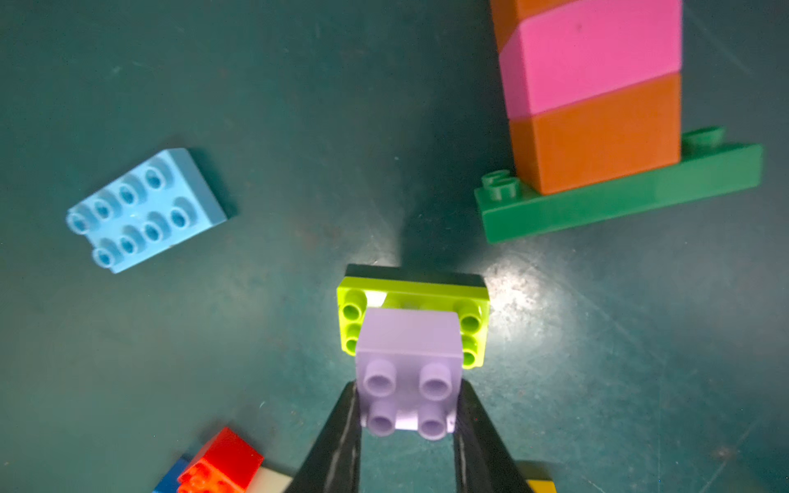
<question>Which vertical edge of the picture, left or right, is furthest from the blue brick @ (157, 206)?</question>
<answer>right</answer>
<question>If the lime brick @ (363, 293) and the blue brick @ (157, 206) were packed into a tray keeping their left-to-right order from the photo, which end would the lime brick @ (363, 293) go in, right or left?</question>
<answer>right</answer>
